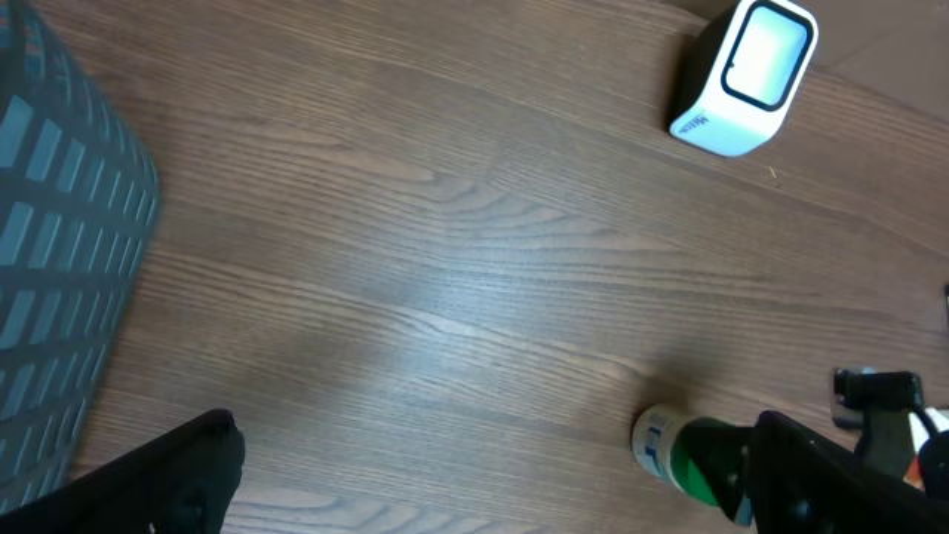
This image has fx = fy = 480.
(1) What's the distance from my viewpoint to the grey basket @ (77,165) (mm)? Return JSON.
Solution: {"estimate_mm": 225}
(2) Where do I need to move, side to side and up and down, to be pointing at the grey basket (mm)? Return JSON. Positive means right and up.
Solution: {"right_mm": -189, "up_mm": 17}
